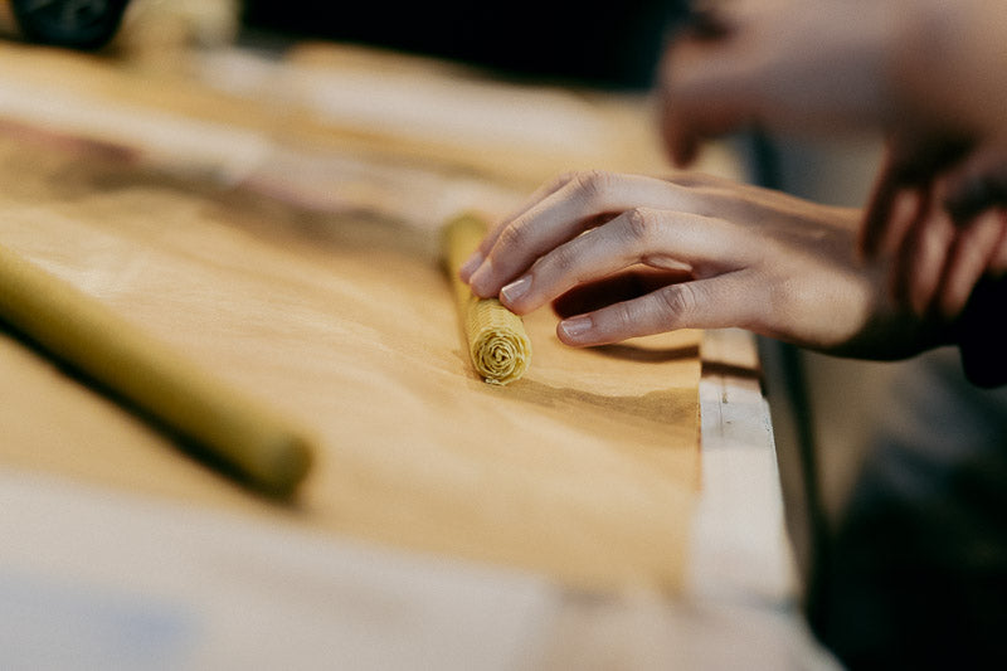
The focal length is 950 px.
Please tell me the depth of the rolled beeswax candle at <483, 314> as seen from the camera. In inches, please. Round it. Roughly 14 inches.
